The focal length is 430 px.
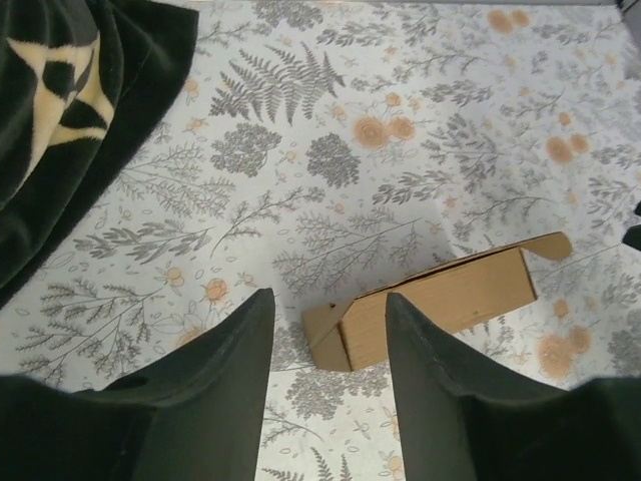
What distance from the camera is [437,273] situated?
33.9 centimetres

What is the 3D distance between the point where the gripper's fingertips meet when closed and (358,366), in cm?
17.0

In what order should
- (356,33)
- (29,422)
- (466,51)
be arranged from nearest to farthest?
1. (29,422)
2. (356,33)
3. (466,51)

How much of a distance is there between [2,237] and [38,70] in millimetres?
124

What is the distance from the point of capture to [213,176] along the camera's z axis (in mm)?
416

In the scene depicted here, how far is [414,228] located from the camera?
45.4 centimetres

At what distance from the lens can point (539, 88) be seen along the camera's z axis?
1.872 ft

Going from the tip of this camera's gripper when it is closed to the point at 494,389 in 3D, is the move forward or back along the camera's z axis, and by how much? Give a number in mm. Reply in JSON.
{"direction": "back", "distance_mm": 81}

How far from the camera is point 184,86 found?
437 mm

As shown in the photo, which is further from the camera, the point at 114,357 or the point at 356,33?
the point at 356,33

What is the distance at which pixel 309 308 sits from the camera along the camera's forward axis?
40.1 cm

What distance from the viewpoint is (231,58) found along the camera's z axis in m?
0.461

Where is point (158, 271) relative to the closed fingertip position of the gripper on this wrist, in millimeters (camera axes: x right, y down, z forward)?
(-144, 6, 228)

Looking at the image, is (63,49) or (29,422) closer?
(29,422)

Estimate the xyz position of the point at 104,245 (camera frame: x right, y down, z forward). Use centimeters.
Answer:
(-18.3, 0.4, 37.3)

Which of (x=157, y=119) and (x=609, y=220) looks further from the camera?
(x=609, y=220)

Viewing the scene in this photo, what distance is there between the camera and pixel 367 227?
1.447 ft

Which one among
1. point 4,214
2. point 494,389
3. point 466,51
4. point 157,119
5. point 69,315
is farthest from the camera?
point 466,51

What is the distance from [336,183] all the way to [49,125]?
0.821 ft

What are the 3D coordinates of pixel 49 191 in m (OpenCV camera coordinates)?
(-0.219, -0.039, 0.355)

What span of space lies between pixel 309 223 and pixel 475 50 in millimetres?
346

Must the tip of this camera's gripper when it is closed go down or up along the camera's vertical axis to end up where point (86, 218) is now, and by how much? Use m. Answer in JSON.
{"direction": "up", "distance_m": 0.039}

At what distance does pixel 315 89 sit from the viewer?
476 millimetres

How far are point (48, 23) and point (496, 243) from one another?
456 mm

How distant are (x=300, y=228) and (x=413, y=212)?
126 mm

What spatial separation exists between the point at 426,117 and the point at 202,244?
295mm

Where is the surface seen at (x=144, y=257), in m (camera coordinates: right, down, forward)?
(-0.152, 0.014, 0.378)
